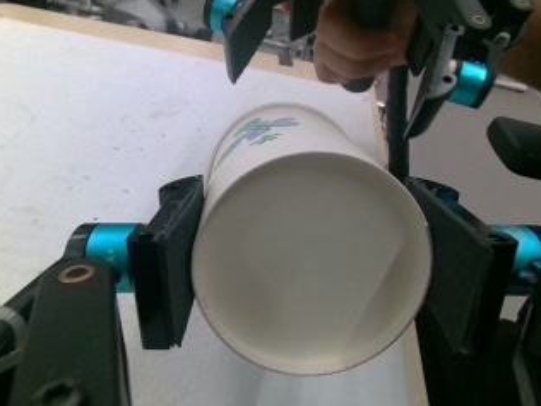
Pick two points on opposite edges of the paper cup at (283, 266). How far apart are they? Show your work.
Physical size ≈ 5.0 cm
Edges: (220, 335), (376, 165)
Apparent size = √((376 - 220)² + (335 - 165)²) = 231 px
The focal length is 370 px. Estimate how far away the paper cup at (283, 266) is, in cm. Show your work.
Depth = focal length · physical size / apparent size = 370 · 5.0 / 231 = 8.0 cm
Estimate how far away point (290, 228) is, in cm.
7.6
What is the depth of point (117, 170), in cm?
28.2
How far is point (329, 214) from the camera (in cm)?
7.5
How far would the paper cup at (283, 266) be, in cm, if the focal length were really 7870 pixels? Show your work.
Depth = focal length · physical size / apparent size = 7870 · 5.0 / 231 = 170.3 cm
